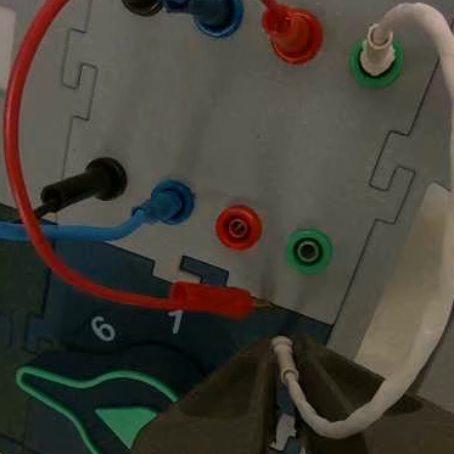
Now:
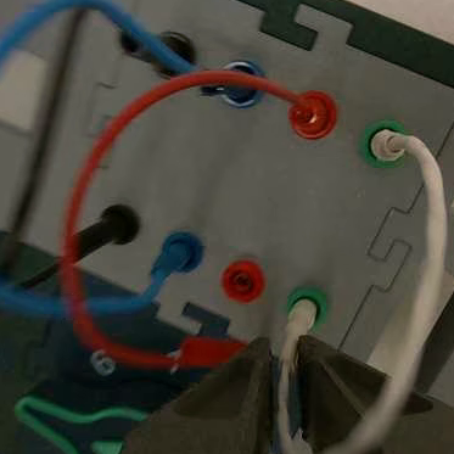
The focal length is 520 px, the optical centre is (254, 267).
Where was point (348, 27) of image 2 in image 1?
out of view
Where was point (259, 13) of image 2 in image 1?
out of view
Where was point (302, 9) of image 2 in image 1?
out of view
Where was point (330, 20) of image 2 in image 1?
out of view
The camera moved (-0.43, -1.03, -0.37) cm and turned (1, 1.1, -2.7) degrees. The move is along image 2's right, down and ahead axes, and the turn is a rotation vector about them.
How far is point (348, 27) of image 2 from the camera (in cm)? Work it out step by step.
In image 1: out of view, so can't triangulate
Estimated depth ≈ 13.7 cm
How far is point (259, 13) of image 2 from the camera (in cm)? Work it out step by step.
In image 1: out of view, so can't triangulate
Estimated depth ≈ 14.1 cm
